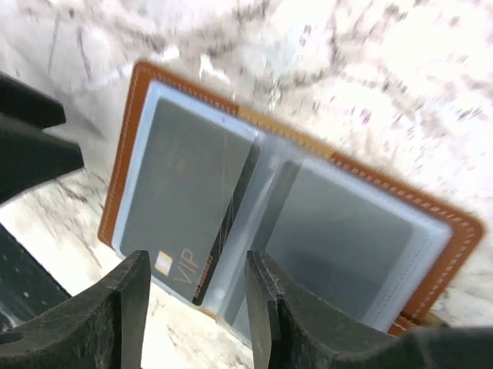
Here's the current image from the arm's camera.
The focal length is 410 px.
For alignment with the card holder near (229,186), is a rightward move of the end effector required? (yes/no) Yes
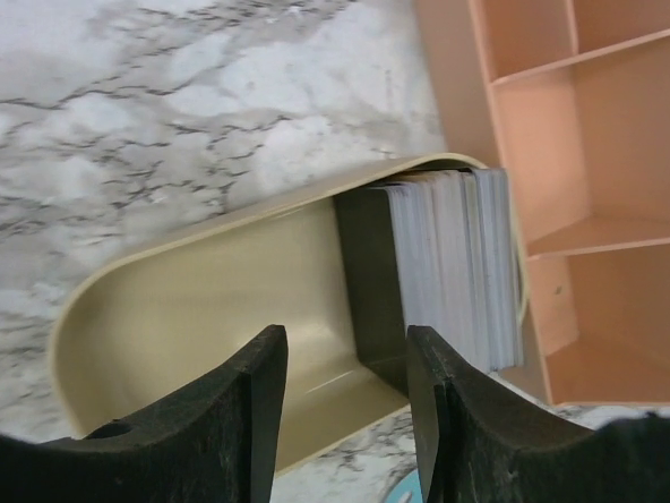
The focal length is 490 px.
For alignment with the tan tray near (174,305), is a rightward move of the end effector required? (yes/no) No
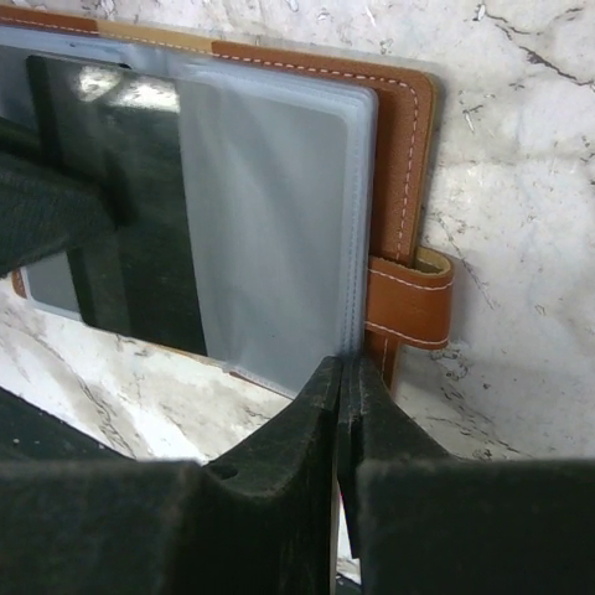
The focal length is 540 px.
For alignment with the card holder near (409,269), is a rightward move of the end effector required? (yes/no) Yes
